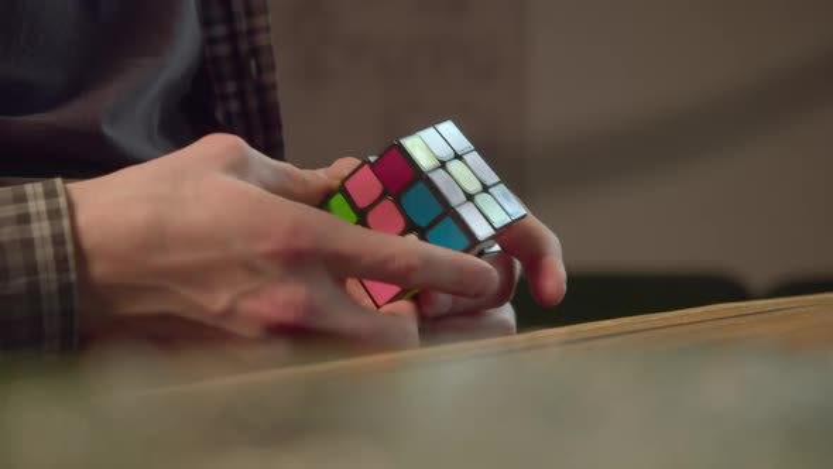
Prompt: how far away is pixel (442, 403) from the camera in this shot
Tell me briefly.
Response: The distance between the lens and pixel (442, 403) is 39.1 centimetres.

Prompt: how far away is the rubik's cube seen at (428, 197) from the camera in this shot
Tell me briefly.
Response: The distance between the lens and the rubik's cube seen at (428, 197) is 60.9 centimetres.

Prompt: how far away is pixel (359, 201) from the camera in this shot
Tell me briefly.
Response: The distance between the lens and pixel (359, 201) is 61.6 centimetres.

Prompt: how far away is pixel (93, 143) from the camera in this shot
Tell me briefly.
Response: The distance between the lens and pixel (93, 143) is 68.9 centimetres.

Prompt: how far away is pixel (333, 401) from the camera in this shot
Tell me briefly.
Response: The distance between the lens and pixel (333, 401) is 39.3 centimetres.

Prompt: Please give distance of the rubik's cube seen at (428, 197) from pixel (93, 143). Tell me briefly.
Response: The estimated distance from pixel (93, 143) to the rubik's cube seen at (428, 197) is 18.9 centimetres.

